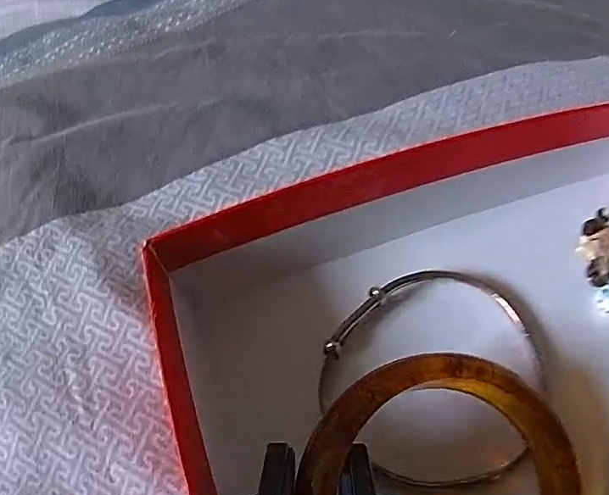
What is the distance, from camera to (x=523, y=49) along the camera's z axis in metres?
0.246

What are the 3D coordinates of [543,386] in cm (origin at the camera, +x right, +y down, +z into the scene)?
(7.1, 3.9, 13.9)

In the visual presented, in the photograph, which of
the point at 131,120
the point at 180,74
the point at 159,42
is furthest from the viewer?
the point at 159,42

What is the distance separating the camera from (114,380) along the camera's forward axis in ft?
0.507

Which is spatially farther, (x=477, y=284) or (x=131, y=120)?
(x=131, y=120)

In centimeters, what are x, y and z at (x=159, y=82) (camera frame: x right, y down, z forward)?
(-7.6, -8.8, 26.0)

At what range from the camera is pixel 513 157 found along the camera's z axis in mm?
166

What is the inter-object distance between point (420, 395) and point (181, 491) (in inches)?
2.90

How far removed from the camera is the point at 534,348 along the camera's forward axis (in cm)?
14.6

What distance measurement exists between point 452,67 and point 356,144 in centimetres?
7.6

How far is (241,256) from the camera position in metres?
0.160

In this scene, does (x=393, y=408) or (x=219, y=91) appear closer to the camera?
(x=393, y=408)

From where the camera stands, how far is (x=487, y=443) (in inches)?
5.19

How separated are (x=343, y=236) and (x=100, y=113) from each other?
0.512 feet

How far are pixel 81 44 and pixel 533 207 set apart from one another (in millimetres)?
294

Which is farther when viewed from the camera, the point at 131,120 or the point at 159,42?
the point at 159,42

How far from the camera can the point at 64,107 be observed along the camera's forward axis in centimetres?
25.8

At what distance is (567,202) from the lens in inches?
7.06

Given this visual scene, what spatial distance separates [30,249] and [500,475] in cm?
18.6

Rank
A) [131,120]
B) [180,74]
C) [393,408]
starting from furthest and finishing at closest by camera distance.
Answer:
1. [180,74]
2. [131,120]
3. [393,408]

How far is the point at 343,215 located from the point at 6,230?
144 millimetres

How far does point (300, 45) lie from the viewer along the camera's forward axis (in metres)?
0.266

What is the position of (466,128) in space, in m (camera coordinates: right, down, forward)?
(0.066, -0.050, 0.205)
